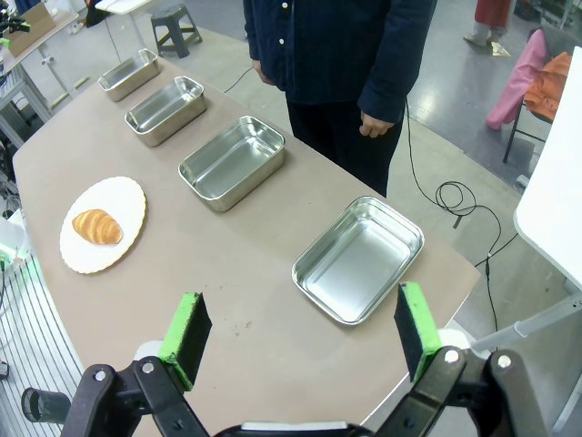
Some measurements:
Query: distance from camera to point (245, 364)?
a) 23.2 cm
b) 44.5 cm
Result: b) 44.5 cm
Query: Compute the depth of point (478, 21) in camera coordinates.
a) 206.1 cm
b) 104.6 cm
Result: a) 206.1 cm
Query: Tell me the distance from the viewpoint to point (467, 186).
a) 677.2 cm
b) 156.6 cm
c) 255.2 cm
d) 415.7 cm
Result: b) 156.6 cm
Query: Which one is farther, camera-wise: point (466, 165) or point (562, 296)?
a) point (466, 165)
b) point (562, 296)
Result: a) point (466, 165)
Query: Work out how much farther point (114, 101) lies from the camera than point (65, 389) does.
a) 25.3 cm
b) 66.3 cm
c) 40.9 cm
Result: a) 25.3 cm
